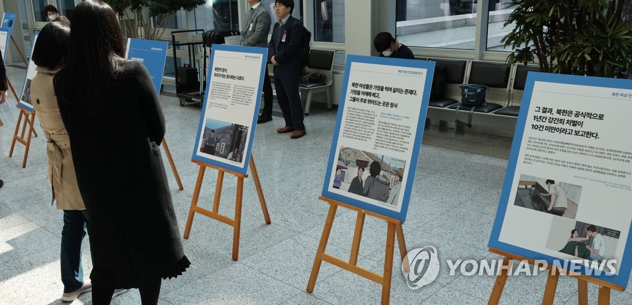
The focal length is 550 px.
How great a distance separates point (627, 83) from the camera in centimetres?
203

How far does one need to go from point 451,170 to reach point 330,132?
1.94m

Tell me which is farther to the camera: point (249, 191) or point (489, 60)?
point (489, 60)

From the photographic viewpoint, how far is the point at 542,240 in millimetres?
2219

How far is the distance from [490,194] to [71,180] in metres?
3.24

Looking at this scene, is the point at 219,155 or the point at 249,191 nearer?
the point at 219,155

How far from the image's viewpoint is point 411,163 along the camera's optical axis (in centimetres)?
267

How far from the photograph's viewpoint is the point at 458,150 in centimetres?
587

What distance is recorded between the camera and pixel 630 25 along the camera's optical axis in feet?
15.4

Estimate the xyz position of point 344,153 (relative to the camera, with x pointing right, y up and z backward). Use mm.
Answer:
(153, -7, -2930)

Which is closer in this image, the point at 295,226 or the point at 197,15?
the point at 295,226

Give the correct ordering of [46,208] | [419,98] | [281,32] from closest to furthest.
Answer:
[419,98] → [46,208] → [281,32]

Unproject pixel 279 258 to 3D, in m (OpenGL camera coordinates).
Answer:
(-0.24, -0.69, -3.57)

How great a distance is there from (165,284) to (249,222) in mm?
990

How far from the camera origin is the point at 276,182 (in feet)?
16.5

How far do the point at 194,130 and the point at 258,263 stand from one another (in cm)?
389

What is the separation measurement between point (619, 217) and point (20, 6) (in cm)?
1625

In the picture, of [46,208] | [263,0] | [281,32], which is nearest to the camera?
[46,208]

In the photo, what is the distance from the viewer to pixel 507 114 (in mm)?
5641

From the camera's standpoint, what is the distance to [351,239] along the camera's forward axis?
12.4ft

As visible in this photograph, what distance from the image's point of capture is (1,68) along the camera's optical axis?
4.73 m

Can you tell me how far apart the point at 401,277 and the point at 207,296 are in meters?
1.14

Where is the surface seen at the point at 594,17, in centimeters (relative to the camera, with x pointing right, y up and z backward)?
(219, 106, -434)
